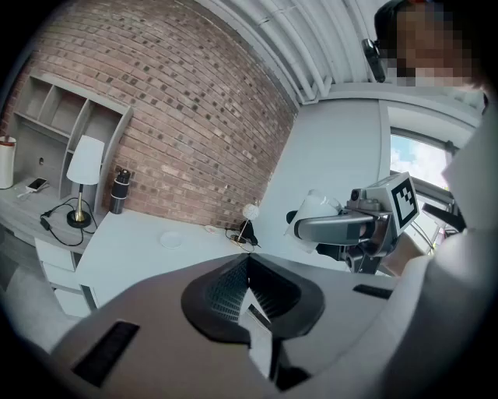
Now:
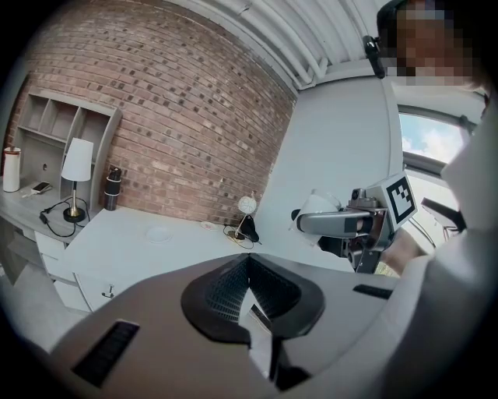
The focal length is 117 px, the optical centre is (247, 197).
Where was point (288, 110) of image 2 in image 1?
[289, 122]
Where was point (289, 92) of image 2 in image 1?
[292, 105]
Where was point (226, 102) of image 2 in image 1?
[237, 112]
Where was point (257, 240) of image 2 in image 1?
[256, 243]
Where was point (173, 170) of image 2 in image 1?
[182, 175]
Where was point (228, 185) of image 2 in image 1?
[231, 192]
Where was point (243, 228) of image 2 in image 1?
[244, 233]
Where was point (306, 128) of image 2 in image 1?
[305, 142]
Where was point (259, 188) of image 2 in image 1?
[258, 195]
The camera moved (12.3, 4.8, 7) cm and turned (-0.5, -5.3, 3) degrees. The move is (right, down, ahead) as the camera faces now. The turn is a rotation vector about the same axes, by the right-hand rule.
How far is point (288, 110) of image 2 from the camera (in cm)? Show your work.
Match in image 1: (289, 122)
Lens distortion: too large to triangulate
Depth by eye ≈ 120.9 cm
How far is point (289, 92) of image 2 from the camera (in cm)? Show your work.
Match in image 1: (292, 105)
Lens distortion: too large to triangulate
Depth by eye ≈ 114.4 cm
